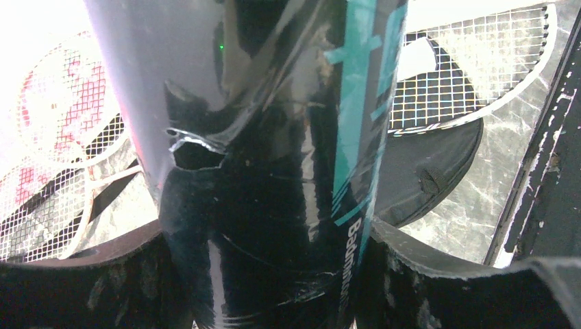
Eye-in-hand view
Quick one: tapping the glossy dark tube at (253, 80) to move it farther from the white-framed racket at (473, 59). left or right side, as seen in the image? right
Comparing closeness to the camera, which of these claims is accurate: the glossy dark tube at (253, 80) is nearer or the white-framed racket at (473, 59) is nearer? the glossy dark tube is nearer
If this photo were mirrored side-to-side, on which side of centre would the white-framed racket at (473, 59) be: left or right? left
